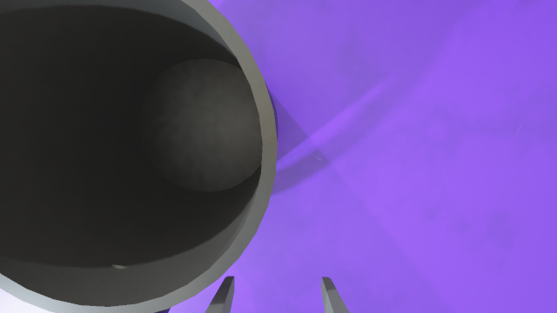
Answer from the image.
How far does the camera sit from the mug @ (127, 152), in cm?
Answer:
15.3 cm.
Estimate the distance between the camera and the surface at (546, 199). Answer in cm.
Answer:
18.0 cm.
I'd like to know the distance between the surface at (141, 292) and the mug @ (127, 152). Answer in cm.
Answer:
9.2 cm.
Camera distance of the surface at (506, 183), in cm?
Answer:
17.9 cm.
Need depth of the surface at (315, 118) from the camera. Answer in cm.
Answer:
17.4 cm.
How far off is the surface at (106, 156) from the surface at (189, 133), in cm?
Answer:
4.5 cm.
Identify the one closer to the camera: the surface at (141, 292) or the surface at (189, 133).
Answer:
The surface at (141, 292).
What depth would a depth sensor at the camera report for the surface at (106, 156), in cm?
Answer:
13.5 cm.
